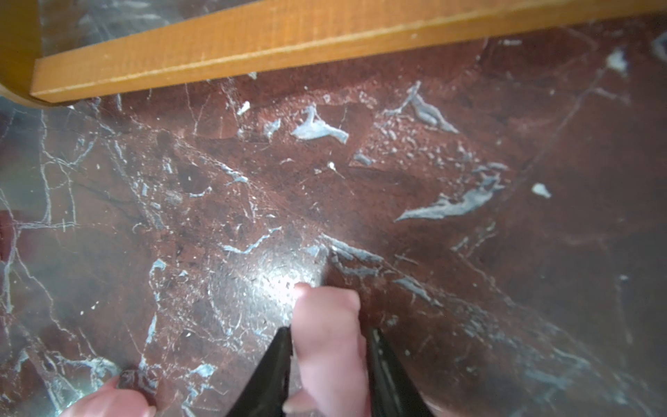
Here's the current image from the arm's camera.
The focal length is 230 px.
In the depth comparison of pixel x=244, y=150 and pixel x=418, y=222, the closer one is pixel x=418, y=222.
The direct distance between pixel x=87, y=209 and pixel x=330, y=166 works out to 0.18 m.
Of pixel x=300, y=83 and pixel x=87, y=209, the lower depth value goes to pixel x=300, y=83.
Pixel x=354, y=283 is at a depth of 0.10 m.
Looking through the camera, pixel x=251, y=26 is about 0.08 m away.
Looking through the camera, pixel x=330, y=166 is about 0.10 m away.
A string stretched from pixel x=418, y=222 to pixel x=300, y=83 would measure 0.08 m.
